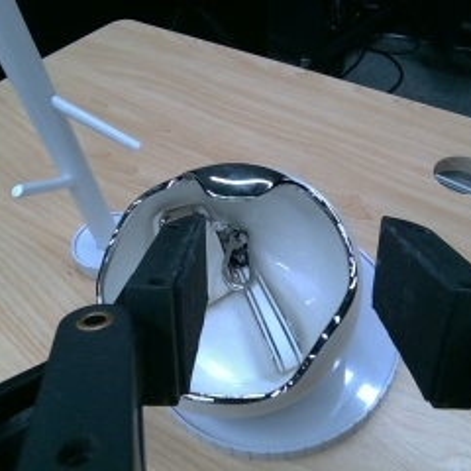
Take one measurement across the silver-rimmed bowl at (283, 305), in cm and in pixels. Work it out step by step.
Actual span ≈ 13.0 cm
Edge pixels: (161, 182), (314, 384)
Span in the image = √((314 - 161)² + (384 - 182)²) = 253 px
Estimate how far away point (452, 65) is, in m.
1.62
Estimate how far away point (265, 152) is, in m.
0.41
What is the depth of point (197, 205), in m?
0.26
